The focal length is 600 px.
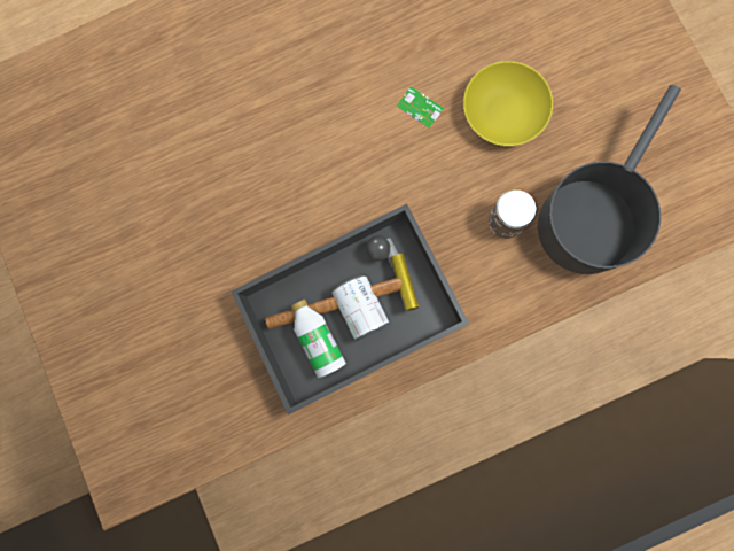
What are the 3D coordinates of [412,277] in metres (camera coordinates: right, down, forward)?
(0.092, 0.003, 1.219)

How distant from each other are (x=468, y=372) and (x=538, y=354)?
22.2 cm

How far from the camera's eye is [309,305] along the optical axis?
118.4 cm

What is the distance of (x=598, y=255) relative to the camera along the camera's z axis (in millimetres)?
1205

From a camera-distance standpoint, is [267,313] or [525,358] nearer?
[267,313]

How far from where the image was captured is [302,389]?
1202 millimetres

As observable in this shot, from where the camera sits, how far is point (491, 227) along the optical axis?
121.1 centimetres

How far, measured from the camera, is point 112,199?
4.184ft

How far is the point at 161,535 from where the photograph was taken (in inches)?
60.01

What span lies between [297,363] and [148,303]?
0.335 metres

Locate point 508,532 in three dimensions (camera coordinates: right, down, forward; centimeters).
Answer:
(27.2, 49.3, 115.8)

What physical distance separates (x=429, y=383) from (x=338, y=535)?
0.509 m

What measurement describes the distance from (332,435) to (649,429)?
901 mm

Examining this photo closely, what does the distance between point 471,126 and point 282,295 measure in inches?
20.10

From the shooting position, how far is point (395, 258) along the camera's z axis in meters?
1.176

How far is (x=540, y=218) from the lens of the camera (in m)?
1.194

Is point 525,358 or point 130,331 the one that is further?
point 525,358

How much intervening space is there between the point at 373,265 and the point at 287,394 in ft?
1.004

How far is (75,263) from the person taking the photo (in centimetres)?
126.1

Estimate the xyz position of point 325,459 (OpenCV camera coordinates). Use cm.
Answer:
(-12.8, 56.3, 184.4)
